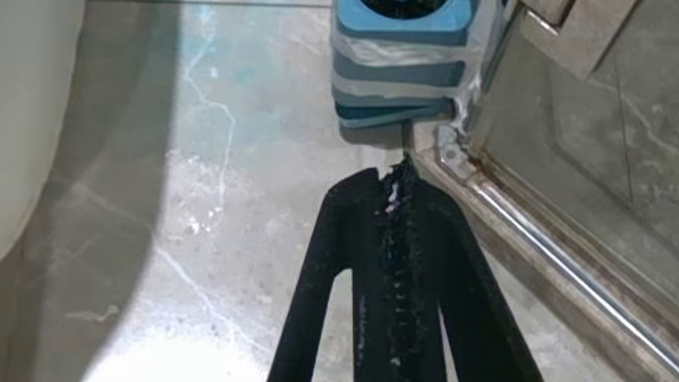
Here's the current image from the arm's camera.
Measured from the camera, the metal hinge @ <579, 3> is 0.495 metres away.
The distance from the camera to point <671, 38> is 0.482 metres.
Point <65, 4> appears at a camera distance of 0.796 metres.
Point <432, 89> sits 0.706 metres from the camera.
